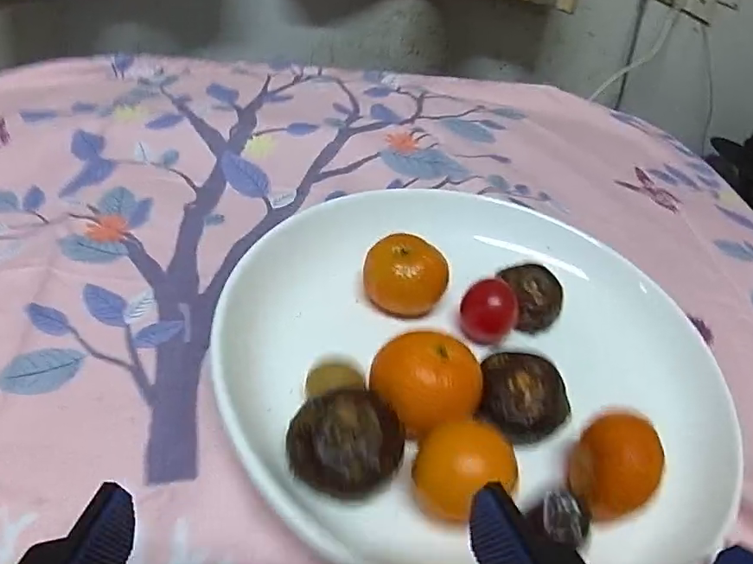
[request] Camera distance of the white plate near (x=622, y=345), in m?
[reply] It's 0.260 m away.
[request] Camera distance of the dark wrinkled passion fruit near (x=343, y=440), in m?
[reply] It's 0.180 m away.
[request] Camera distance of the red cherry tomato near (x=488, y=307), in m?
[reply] It's 0.243 m away.
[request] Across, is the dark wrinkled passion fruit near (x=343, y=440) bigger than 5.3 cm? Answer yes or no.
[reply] No
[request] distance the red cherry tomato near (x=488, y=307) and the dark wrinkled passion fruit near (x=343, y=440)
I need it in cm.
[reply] Somewhere around 11.1 cm.
